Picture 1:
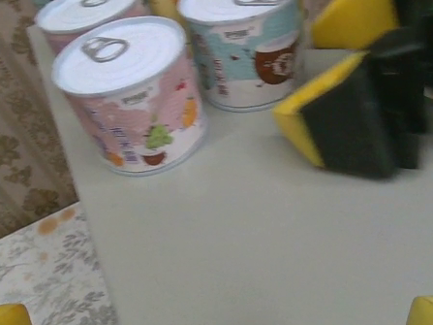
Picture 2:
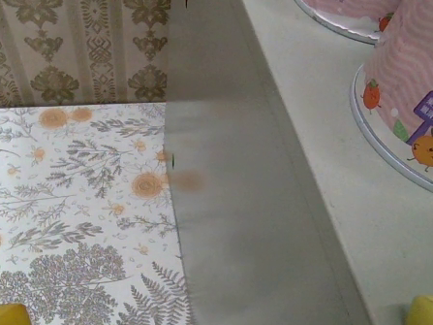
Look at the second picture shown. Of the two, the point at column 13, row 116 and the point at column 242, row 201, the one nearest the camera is the point at column 242, row 201.
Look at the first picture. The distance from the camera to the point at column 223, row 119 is 0.249 metres.
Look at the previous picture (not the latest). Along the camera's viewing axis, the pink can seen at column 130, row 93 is 0.187 metres out.
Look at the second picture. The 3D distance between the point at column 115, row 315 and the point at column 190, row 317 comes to 0.083 metres.
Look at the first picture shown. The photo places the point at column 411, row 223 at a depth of 0.170 metres.
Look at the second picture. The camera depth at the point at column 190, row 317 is 0.420 metres.
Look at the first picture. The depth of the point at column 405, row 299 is 0.147 metres.
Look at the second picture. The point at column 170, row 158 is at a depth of 0.475 metres.
